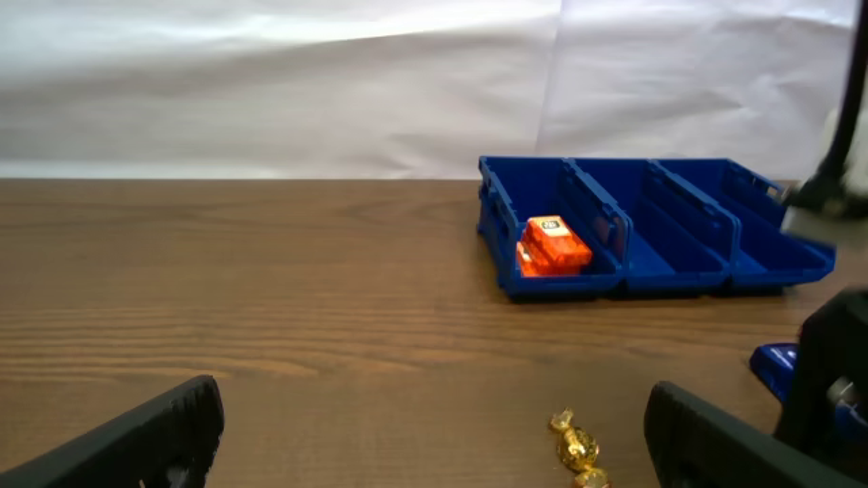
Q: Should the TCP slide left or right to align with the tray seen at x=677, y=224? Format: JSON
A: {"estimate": "right"}
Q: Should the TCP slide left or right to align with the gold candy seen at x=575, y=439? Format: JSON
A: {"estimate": "right"}
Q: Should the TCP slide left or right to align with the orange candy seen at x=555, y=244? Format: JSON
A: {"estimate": "right"}
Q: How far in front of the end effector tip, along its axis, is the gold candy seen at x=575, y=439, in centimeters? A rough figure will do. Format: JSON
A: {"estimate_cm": 12}
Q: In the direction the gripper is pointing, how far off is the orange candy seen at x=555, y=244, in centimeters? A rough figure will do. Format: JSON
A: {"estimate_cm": 29}
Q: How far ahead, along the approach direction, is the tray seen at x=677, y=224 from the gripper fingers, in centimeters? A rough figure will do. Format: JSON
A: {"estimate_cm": 34}
